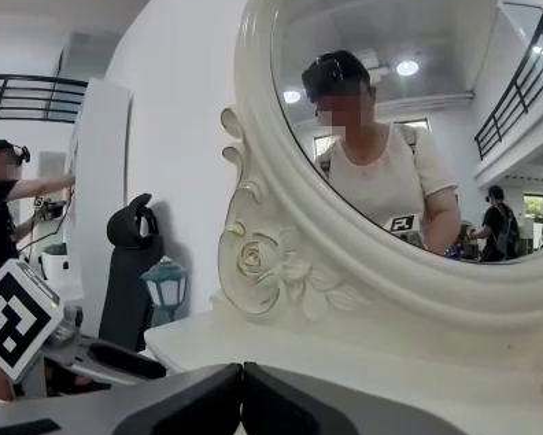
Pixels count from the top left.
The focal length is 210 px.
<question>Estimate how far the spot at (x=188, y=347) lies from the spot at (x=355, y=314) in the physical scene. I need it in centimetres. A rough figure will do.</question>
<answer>~19cm.</answer>
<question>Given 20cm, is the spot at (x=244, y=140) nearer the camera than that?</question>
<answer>Nope.</answer>
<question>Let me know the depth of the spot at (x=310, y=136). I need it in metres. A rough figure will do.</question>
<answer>~0.27m.</answer>
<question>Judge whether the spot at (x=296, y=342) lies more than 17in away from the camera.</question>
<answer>Nope.</answer>
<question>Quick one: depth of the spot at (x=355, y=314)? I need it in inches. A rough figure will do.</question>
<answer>~8in.</answer>
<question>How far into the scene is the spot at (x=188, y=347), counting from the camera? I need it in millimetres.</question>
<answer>~192mm.</answer>
